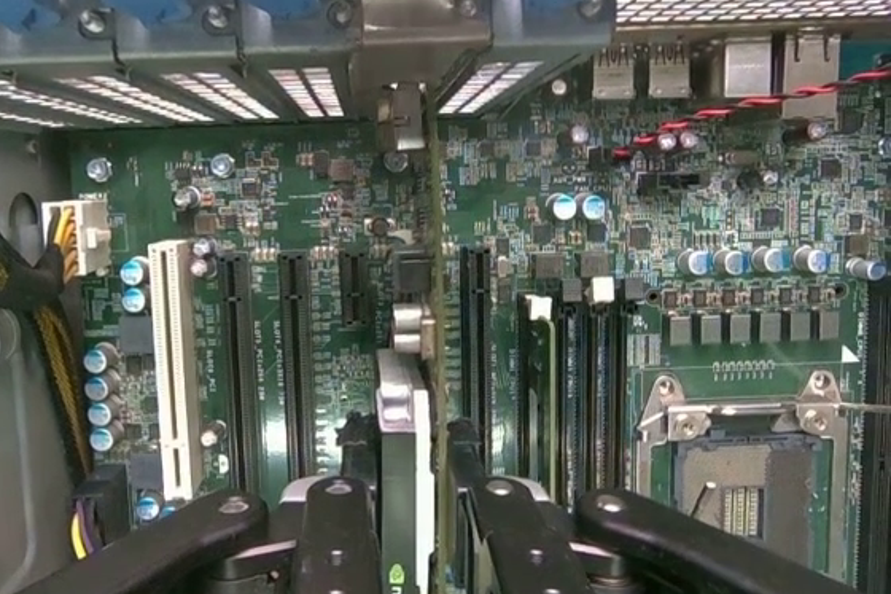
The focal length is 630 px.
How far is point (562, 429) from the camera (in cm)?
21.9
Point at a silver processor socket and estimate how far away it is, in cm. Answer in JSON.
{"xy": [742, 465], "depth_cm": 22.1}
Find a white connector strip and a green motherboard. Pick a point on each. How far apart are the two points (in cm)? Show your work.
White connector strip: at (172, 360), depth ≈ 20.6 cm
Green motherboard: at (303, 215), depth ≈ 21.3 cm
Gap across the image ≈ 6.4 cm
Depth gap = 21.3 − 20.6 = 0.7 cm
Total distance = √(gap across the image² + depth gap²) = √(6.4² + 0.7²) = 6.4 cm
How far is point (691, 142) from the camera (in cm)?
20.2
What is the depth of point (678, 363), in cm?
21.9
